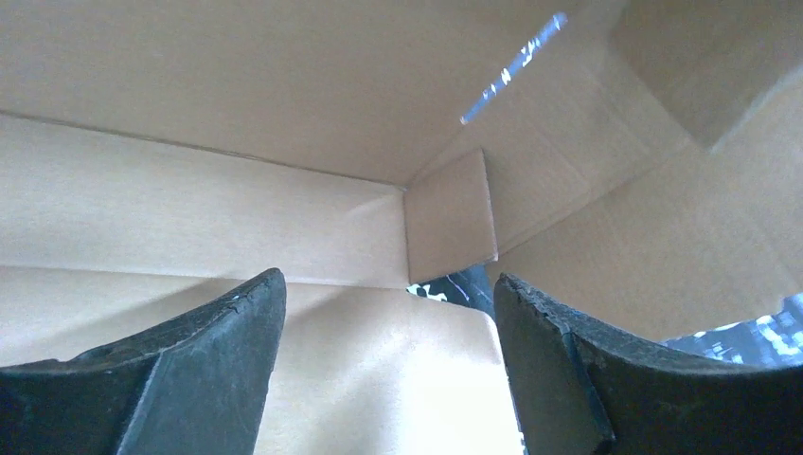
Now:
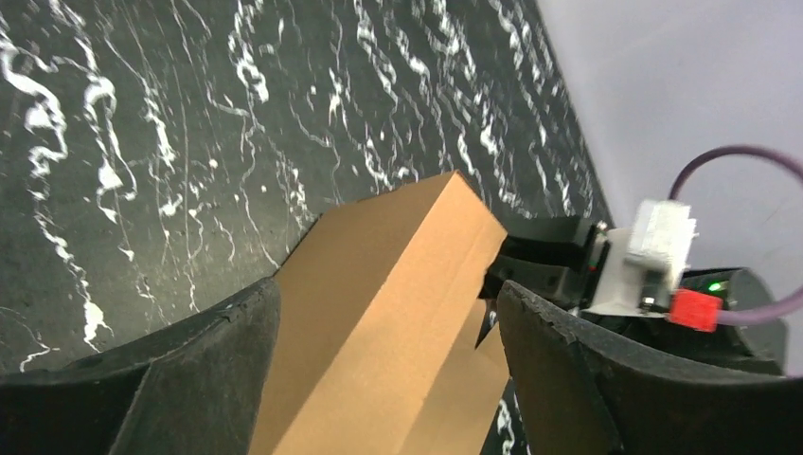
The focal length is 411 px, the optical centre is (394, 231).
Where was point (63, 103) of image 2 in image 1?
out of view
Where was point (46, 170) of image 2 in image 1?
out of view
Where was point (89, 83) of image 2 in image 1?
out of view
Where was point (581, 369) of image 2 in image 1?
on the gripper
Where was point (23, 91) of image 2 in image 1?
out of view
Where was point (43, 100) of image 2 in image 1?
out of view
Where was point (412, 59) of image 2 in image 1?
out of view
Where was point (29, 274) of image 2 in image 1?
out of view
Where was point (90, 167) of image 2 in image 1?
out of view
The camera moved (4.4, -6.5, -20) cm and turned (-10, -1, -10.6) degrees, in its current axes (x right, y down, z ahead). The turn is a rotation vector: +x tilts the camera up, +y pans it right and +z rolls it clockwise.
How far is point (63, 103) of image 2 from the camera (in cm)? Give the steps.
Same point in image 1: out of view, so can't triangulate
Depth ≈ 31.4 cm
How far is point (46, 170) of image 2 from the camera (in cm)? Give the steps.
Same point in image 1: out of view, so can't triangulate
Depth ≈ 30.0 cm
